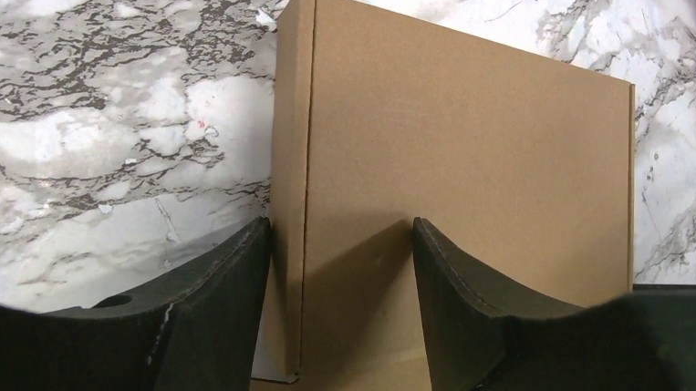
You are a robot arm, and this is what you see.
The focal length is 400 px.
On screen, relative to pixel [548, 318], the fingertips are higher.
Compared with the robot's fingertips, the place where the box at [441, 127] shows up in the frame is higher.
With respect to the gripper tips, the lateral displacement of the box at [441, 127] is 4 cm to the right.
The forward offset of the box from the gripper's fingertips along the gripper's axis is 3 cm.
